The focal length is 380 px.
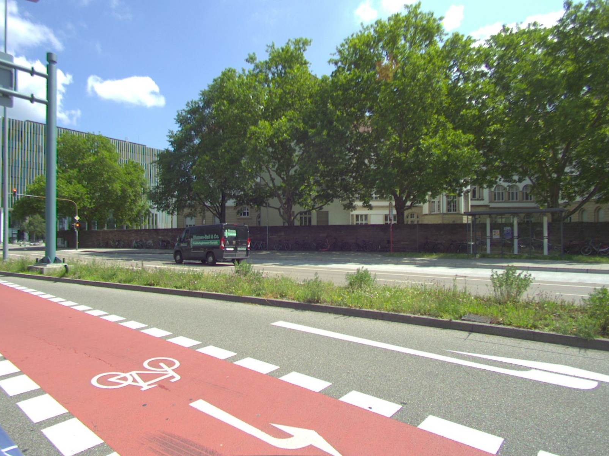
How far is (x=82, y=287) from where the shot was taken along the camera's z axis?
977cm

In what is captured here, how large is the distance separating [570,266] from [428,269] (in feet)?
18.3

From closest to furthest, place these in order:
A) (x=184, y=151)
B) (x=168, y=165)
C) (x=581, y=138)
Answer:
(x=581, y=138)
(x=168, y=165)
(x=184, y=151)

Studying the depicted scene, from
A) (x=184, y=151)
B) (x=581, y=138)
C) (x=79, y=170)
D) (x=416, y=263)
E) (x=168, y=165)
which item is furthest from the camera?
(x=79, y=170)

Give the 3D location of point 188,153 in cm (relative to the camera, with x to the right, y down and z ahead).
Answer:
(-1106, -688, 3542)

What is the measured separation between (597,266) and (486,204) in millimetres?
46408

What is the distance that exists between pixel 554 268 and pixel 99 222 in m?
51.8

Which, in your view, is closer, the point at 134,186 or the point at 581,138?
the point at 581,138

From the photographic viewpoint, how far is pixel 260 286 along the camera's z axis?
861cm

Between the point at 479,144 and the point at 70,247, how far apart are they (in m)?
51.8

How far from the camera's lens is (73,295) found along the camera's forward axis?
8.53 meters

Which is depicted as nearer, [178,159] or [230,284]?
[230,284]

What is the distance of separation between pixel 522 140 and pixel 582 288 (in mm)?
14696

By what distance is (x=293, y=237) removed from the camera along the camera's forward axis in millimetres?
34143

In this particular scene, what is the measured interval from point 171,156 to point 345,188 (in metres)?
17.1

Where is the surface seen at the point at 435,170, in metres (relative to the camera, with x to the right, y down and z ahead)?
(8.04, -3.50, 24.02)

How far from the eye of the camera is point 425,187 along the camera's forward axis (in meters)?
26.0

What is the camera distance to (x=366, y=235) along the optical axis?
3173cm

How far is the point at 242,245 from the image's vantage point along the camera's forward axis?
64.1 ft

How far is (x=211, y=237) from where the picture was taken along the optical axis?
19600mm

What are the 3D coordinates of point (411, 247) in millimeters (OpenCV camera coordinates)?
(8398, 1482, 30544)

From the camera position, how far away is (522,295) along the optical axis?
21.8ft
